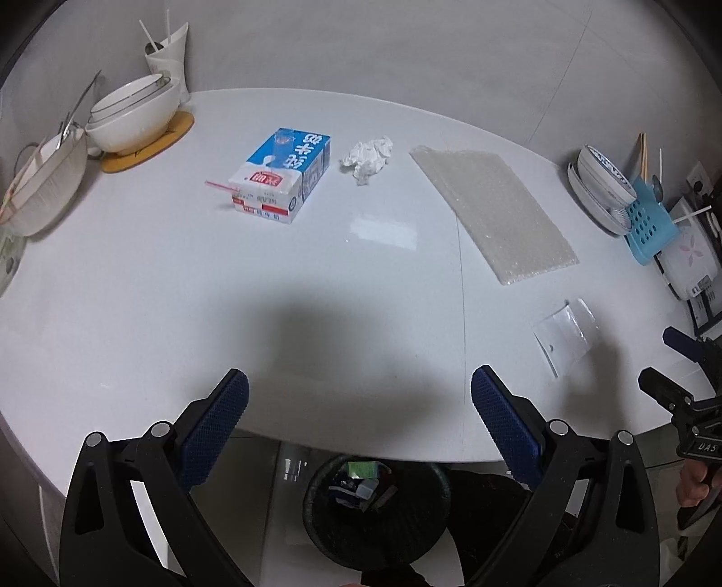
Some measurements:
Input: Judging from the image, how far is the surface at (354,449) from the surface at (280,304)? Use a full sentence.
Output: The segment joining the surface at (354,449) and the surface at (280,304) has a length of 4.8 in.
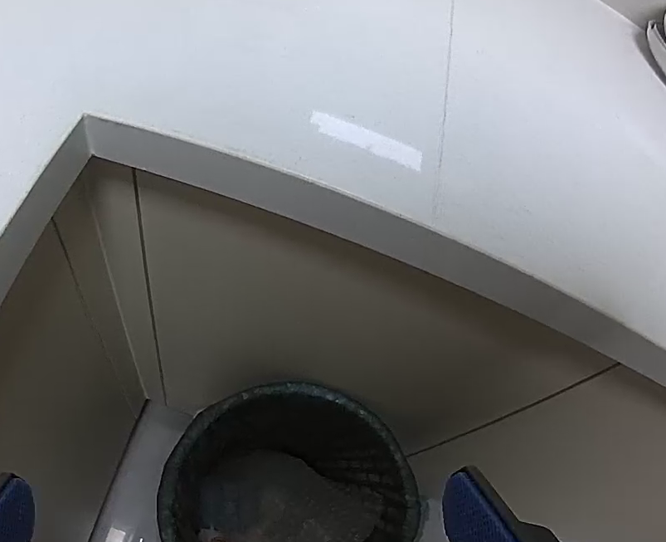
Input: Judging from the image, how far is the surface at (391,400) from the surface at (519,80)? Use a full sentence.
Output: The segment joining the surface at (391,400) and the surface at (519,80) has a length of 13.9 in.
